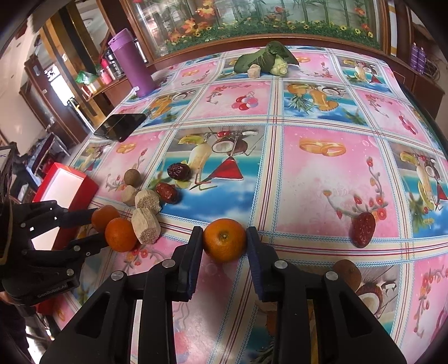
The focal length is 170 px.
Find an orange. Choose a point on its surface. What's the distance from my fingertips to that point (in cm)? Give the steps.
Where the fingertips would meet: at (224, 234), depth ≈ 12.9 cm
Orange: at (224, 237), depth ≈ 10.5 cm
Forward = object depth - fingertip depth = 10.5 - 12.9 = -2.4 cm
Right of the fingertips ≈ 0.0 cm
Down from the fingertips ≈ -0.5 cm
Total distance = √(forward² + right² + down²) = √((-2.4)² + 0.0² + (-0.5)²) = 2.5 cm
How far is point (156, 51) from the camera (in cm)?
102.2
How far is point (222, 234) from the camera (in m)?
0.11
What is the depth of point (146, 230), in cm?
13.2
